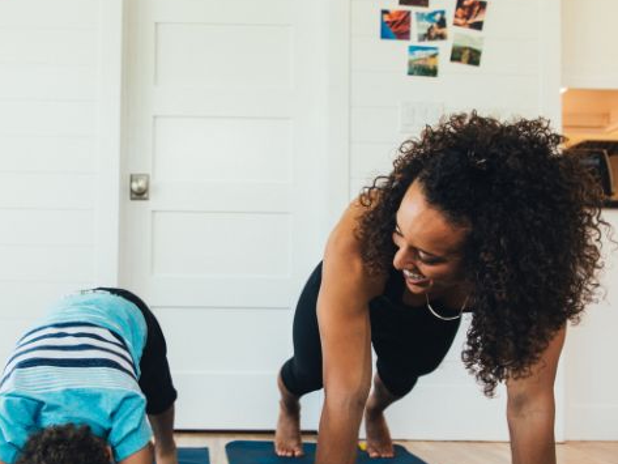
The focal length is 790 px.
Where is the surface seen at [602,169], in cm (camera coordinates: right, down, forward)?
(125, -27, 343)

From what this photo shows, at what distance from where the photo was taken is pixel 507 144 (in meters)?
1.29

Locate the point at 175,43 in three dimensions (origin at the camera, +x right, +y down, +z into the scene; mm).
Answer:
(-531, -746, 3172)

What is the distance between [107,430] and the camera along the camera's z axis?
128 cm

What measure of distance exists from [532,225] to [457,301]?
1.39ft

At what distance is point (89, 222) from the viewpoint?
3.02 meters

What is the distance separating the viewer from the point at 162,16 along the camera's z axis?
317 centimetres

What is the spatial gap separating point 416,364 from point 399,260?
0.73m

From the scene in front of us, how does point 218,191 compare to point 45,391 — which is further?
point 218,191

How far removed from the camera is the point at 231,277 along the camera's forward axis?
10.2 ft

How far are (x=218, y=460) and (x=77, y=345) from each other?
1.27 meters

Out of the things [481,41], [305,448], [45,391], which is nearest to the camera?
[45,391]

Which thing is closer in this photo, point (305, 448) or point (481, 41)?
point (305, 448)

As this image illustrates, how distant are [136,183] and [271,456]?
123 centimetres

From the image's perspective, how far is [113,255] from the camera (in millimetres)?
2986

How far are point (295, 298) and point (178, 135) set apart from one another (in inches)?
31.4

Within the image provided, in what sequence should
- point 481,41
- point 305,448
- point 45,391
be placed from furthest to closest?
point 481,41
point 305,448
point 45,391

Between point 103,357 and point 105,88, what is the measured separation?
1.90 meters

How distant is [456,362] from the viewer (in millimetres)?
3048

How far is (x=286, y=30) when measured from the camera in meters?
3.21

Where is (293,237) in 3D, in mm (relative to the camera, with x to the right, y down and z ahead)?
(-63, 22, 3154)

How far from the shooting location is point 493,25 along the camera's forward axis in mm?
3183
